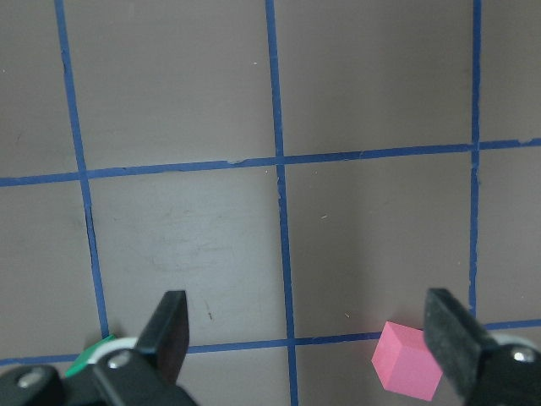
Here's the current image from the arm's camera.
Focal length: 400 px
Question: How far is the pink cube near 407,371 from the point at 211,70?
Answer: 16.4 inches

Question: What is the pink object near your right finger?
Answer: It is a pink cube-shaped block.

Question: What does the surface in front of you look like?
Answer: It is a flat grey-brown surface marked with a grid of blue lines.

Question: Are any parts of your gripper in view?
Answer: Yes, they are.

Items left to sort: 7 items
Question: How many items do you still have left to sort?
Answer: 7 items

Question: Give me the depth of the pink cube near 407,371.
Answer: 18.0 inches

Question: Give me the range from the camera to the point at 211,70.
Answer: 18.0 inches

